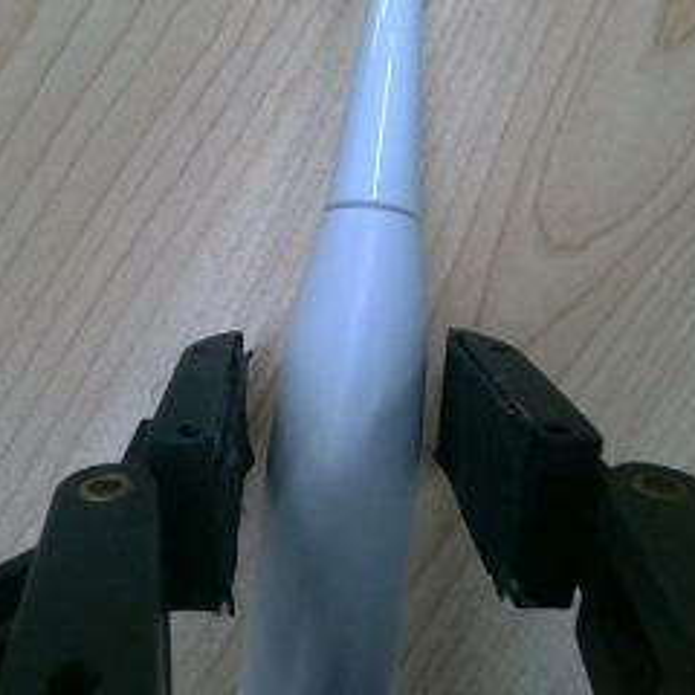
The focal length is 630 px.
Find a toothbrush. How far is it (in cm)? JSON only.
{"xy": [325, 615], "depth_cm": 8.4}
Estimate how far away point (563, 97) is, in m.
0.116
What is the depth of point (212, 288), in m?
0.120
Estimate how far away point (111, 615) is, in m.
0.052
